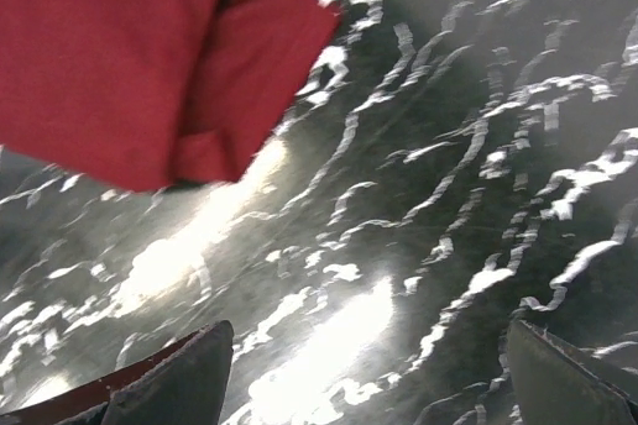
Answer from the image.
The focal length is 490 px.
Query: Is the cloth at column 144, row 78 inside 0.6 meters of the manipulator's finger tips?
Result: Yes
